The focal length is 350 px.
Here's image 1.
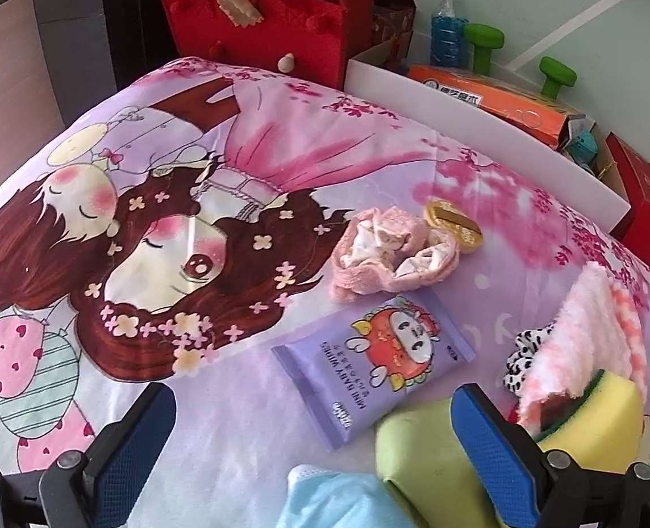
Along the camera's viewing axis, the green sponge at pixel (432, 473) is 12.4 cm out.
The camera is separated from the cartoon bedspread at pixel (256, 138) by 30.8 cm.
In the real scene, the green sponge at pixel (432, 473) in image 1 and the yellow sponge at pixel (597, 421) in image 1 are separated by 8.6 cm, point to point.
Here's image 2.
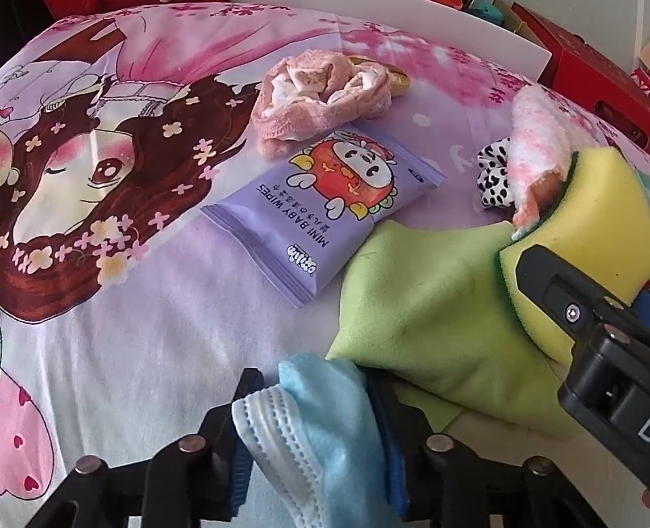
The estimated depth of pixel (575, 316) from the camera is 8.4 cm.
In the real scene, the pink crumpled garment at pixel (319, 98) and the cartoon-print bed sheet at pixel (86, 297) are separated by 14.9 cm, point to point.
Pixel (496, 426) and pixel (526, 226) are 8.6 cm apart.
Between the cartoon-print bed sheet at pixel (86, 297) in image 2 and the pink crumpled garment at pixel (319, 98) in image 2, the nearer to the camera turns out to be the cartoon-print bed sheet.
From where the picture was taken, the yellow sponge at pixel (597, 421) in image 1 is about 11.5 cm away.
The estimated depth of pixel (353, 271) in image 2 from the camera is 13.3 cm.
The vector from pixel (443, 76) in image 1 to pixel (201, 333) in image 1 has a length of 44.3 cm.
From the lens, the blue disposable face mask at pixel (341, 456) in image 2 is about 7.7 cm away.
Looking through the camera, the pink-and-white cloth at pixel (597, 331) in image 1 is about 15.4 cm away.
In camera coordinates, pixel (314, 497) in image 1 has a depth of 11.9 cm.
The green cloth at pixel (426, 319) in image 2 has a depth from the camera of 11.7 cm.
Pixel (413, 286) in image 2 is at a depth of 12.4 cm.
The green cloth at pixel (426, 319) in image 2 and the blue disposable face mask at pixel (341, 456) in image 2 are 5.8 cm apart.
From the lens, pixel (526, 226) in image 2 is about 13.1 cm away.
